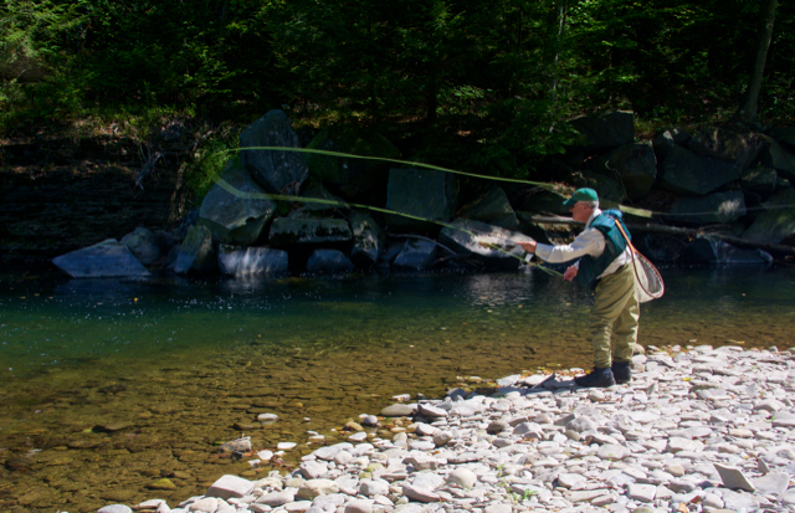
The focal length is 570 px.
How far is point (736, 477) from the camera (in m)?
2.812
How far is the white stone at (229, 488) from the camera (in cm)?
318.9
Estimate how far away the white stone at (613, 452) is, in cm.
335.2
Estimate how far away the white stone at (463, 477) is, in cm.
311.3
